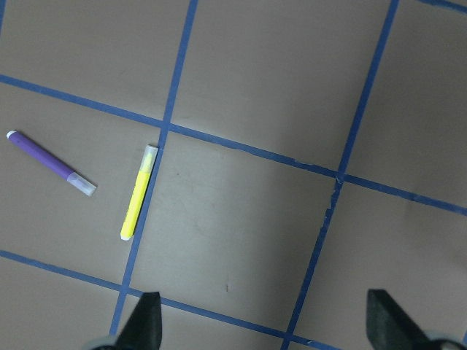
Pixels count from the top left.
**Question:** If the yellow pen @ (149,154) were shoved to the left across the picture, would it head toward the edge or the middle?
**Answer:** the edge

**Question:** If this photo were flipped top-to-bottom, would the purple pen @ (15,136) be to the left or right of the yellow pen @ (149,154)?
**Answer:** left

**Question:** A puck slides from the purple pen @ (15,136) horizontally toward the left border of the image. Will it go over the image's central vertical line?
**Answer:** no

